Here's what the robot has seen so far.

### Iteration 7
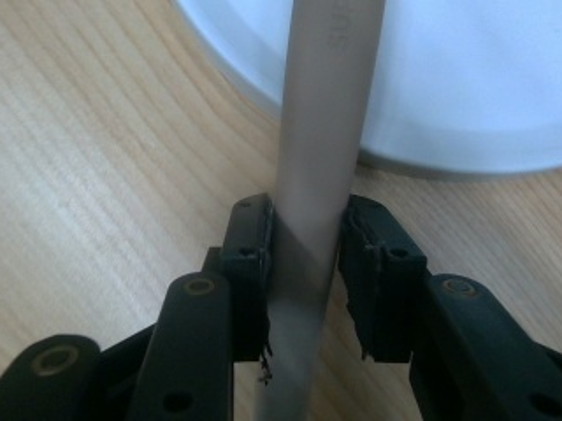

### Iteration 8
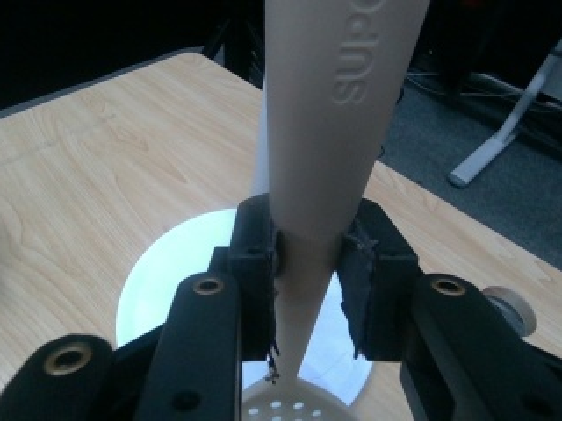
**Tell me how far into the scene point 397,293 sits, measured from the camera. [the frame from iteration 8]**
7.7 cm

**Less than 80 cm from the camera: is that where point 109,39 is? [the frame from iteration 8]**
no

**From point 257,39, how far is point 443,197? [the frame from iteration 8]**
84.1 cm

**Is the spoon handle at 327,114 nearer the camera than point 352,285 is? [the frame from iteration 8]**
yes

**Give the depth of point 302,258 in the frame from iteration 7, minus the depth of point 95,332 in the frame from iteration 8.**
-20.7 cm

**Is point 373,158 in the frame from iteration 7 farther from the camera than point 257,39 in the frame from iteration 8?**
no

